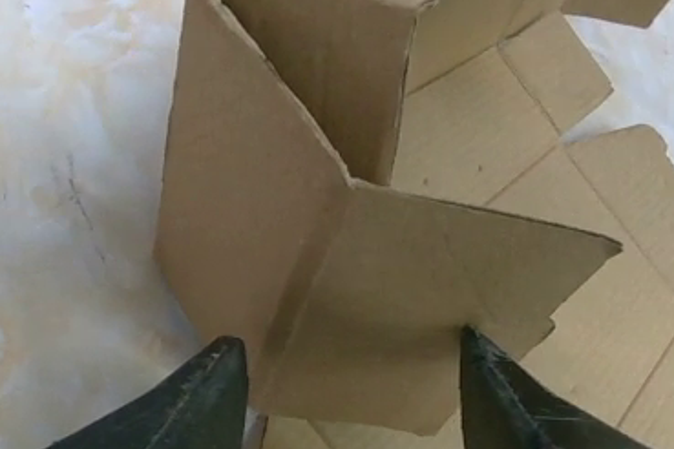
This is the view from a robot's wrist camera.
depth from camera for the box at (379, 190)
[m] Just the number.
0.114
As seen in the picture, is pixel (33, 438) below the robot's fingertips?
yes
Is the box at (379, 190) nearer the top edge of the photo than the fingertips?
yes
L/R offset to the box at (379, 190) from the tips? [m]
right by 0.004
